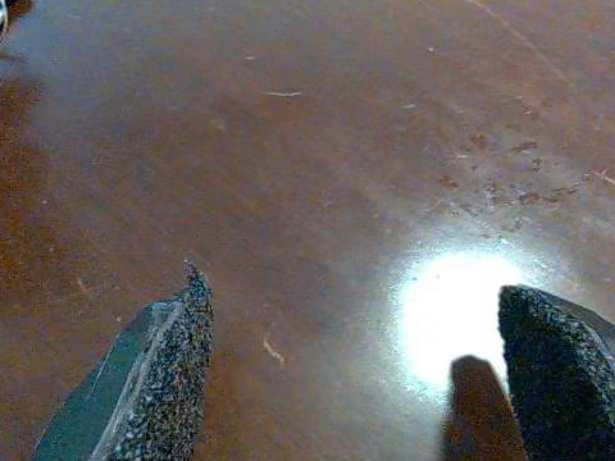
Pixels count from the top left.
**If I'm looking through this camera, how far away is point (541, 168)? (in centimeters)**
15.3

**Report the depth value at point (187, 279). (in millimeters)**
127

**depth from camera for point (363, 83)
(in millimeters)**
173

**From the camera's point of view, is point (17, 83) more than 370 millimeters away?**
No.

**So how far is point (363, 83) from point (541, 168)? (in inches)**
2.4

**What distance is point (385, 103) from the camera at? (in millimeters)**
168

